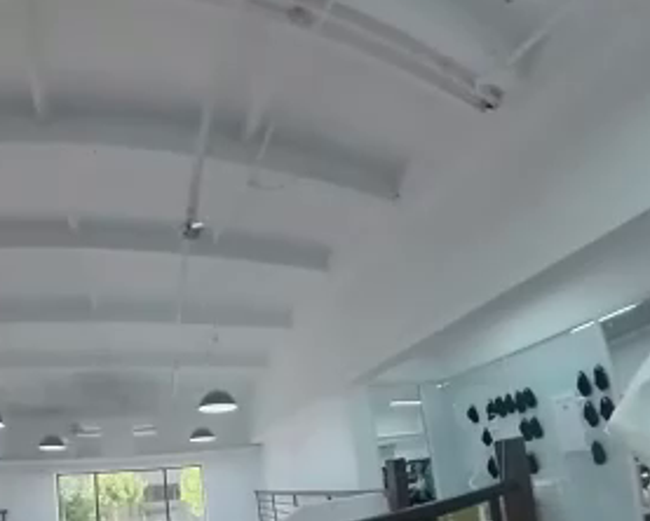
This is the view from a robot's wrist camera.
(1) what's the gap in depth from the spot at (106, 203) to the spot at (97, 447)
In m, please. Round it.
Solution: 2.3 metres.
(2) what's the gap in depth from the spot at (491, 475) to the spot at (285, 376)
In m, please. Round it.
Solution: 1.8 metres.
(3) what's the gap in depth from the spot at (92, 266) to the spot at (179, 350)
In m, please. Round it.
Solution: 1.9 metres.
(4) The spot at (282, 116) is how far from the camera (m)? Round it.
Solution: 2.7 metres.
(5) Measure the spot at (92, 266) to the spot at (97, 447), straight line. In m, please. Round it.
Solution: 4.1 metres.
